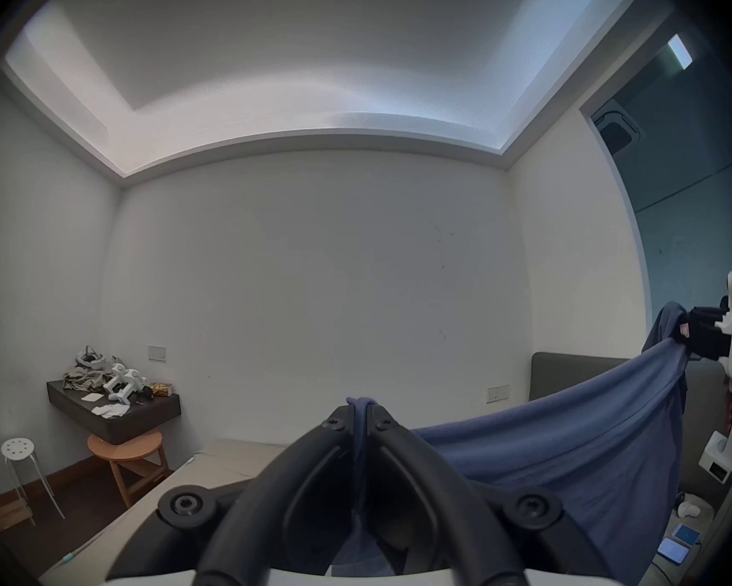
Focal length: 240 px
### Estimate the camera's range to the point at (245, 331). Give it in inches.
48.0

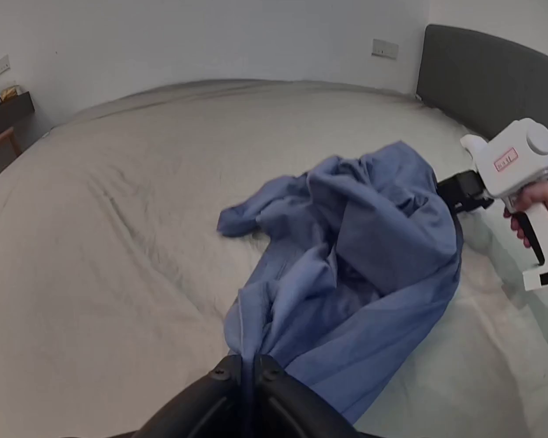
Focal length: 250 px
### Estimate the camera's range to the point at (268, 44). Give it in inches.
41.9

